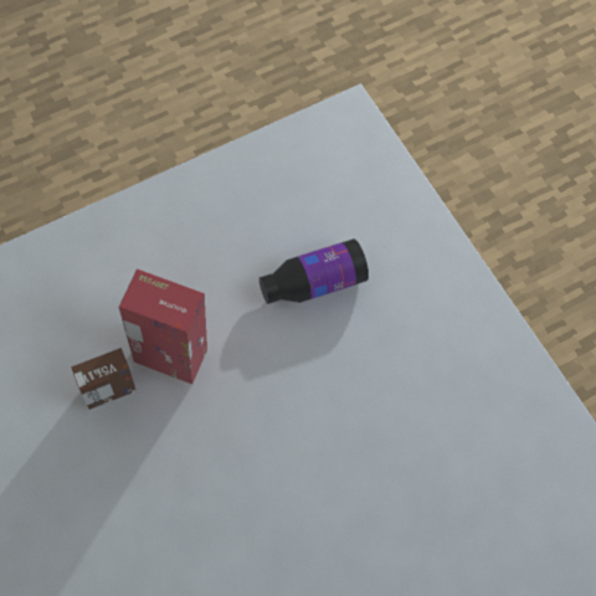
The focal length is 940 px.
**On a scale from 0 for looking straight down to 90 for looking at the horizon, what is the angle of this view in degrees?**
23

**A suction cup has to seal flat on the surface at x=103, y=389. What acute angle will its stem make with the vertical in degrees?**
90

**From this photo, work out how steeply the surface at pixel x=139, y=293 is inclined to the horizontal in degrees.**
0

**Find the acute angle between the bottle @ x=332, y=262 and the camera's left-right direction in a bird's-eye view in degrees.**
21

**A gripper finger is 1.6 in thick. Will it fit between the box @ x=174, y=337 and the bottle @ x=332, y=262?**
Yes

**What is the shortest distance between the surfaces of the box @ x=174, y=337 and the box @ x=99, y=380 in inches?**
0.4

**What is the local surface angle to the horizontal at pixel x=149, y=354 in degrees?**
90

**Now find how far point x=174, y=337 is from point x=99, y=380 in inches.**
3.7

